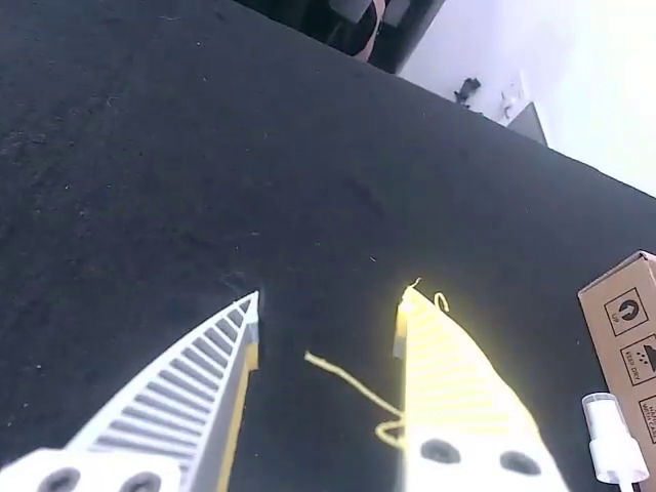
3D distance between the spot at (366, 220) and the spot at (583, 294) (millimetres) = 170
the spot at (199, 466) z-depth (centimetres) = 7.8
